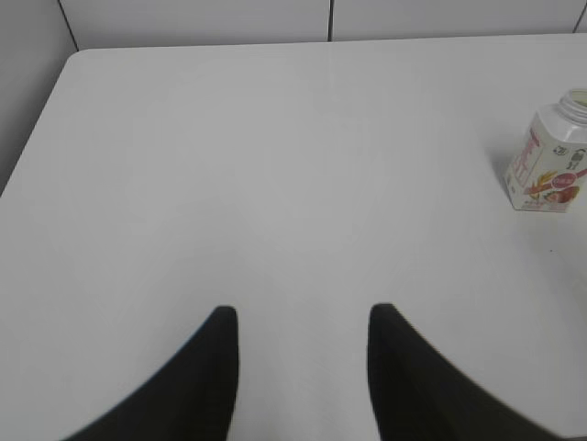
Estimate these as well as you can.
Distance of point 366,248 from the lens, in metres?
0.424 metres
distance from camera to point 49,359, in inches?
14.5 inches
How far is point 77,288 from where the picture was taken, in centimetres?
41.3 centimetres
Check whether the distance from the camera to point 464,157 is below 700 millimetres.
yes
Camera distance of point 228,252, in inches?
16.9 inches
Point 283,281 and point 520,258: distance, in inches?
8.4 inches
